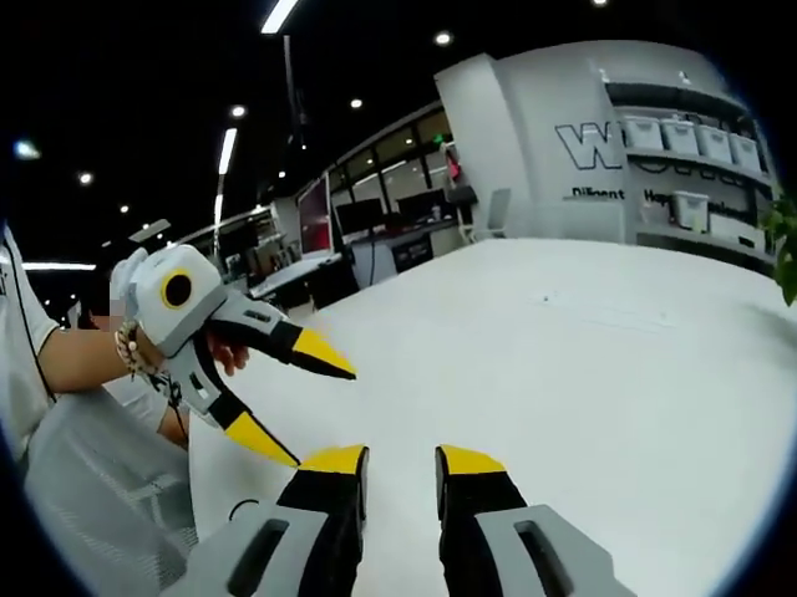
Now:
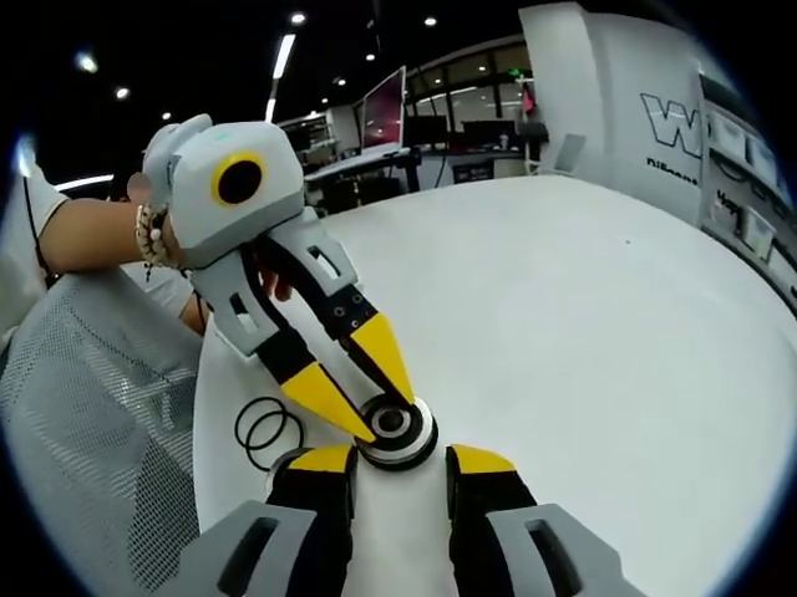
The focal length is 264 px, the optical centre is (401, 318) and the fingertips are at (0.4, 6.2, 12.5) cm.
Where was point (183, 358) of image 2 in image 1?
[167, 466]
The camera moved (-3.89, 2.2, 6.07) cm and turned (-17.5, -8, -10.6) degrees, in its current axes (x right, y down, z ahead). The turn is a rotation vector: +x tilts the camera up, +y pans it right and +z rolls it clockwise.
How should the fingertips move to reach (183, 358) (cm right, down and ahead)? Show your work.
In image 1: (167, 466)
Lens distortion: too large to triangulate
Estimated depth ~ 21.0 cm
Right of the camera ~ -23.6 cm
Down from the camera ~ 4.4 cm
Offset = (right, down, depth) - fingertips = (-23.6, 4.4, 21.0) - (0.4, 6.2, 12.5) = (-24.0, -1.8, 8.5) cm
Is that point where the fingertips would close? no
